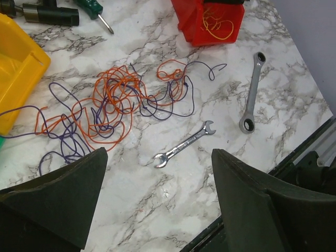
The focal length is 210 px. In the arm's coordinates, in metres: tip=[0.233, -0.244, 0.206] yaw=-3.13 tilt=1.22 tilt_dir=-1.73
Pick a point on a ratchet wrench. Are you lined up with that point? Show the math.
Ratchet wrench: at (252, 94)
Spot straight below the gripper: (114, 174)
Error right in the image: about 0.301 m
Error up in the image: about 0.192 m
Image right, in the arm's axes = (cos(yaw), sin(yaw)) = (cos(-3.13), sin(-3.13)) = (-1.000, -0.012)
Image up, in the arm's axes = (-sin(yaw), cos(yaw)) = (0.012, -1.000)
Move = error right * image right + error up * image up = 0.301 * (-1.000, -0.012) + 0.192 * (0.012, -1.000) = (-0.299, -0.196) m
Goal = tip + move = (0.233, -0.244) + (-0.299, -0.196) = (-0.066, -0.440) m
Length of the move = sqrt((-0.299)^2 + (-0.196)^2) = 0.358 m
Lined up (within 0.02 m)? 0.358 >= 0.02, so no
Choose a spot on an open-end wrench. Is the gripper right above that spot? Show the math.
Open-end wrench: at (184, 145)
Spot straight below the gripper: (114, 174)
Error right in the image: about 0.123 m
Error up in the image: about 0.057 m
Image right, in the arm's axes = (cos(yaw), sin(yaw)) = (cos(-3.13), sin(-3.13)) = (-1.000, -0.012)
Image up, in the arm's axes = (-sin(yaw), cos(yaw)) = (0.012, -1.000)
Move = error right * image right + error up * image up = 0.123 * (-1.000, -0.012) + 0.057 * (0.012, -1.000) = (-0.122, -0.058) m
Goal = tip + move = (0.233, -0.244) + (-0.122, -0.058) = (0.111, -0.302) m
Length of the move = sqrt((-0.122)^2 + (-0.058)^2) = 0.135 m
Lined up (within 0.02 m)? 0.135 >= 0.02, so no
